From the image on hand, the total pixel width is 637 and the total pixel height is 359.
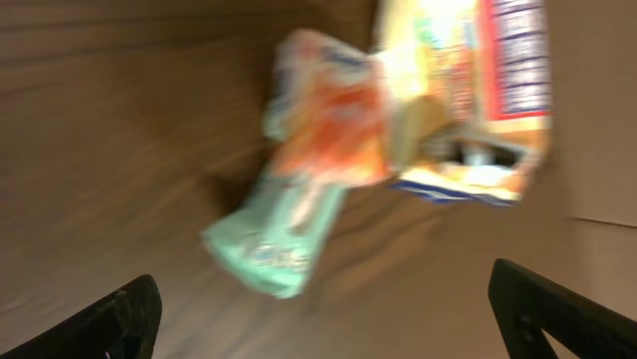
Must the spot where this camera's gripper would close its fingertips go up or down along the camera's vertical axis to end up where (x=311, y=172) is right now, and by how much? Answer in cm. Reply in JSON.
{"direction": "up", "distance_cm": 3.8}

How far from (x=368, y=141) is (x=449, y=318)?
200mm

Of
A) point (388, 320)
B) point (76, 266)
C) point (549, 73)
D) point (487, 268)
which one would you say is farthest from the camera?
point (549, 73)

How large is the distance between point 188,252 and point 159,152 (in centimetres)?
6.3

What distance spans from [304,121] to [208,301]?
0.132 meters

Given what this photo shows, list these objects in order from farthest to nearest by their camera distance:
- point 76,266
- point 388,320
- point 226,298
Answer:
point 388,320
point 226,298
point 76,266

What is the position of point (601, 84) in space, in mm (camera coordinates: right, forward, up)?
(270, 302, 89)

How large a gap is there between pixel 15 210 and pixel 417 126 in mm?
226

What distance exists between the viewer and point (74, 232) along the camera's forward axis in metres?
0.176

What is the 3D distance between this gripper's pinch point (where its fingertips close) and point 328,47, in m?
0.120

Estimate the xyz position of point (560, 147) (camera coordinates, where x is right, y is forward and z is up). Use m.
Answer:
(0.244, 0.318, 0.031)

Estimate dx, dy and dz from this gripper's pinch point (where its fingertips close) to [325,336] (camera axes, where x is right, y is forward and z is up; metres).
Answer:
(0.008, 0.135, -0.078)

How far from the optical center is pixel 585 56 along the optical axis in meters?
0.302

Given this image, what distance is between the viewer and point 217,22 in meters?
0.201

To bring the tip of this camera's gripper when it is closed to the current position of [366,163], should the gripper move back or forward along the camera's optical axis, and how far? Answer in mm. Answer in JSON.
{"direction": "forward", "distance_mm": 55}

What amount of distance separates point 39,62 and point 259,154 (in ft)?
0.413

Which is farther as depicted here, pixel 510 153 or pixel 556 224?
pixel 556 224

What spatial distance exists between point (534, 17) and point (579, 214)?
0.233 meters

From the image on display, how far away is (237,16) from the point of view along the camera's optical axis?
0.674 ft

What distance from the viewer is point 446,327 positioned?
0.882 ft

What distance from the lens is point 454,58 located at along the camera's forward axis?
0.670 feet

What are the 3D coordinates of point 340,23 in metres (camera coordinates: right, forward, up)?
(0.018, 0.231, 0.111)

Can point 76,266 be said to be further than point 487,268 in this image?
No

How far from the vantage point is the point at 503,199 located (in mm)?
209

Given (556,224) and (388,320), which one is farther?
(556,224)

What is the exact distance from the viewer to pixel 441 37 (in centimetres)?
20.6

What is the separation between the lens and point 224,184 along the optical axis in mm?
204
